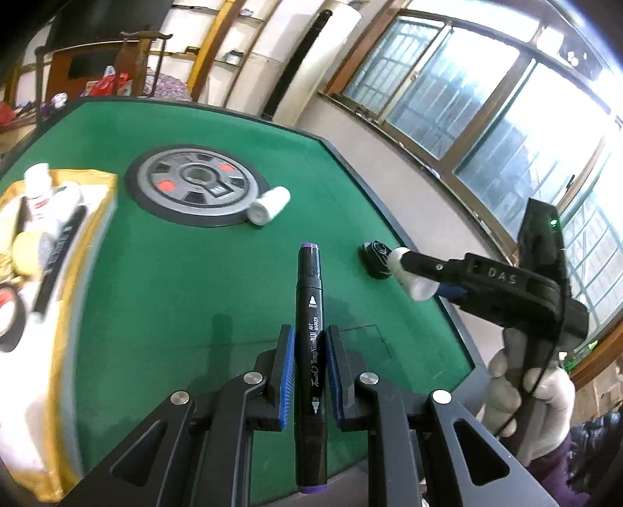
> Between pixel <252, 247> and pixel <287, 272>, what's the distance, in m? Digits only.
0.052
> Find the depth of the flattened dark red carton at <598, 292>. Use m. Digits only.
no flattened dark red carton visible
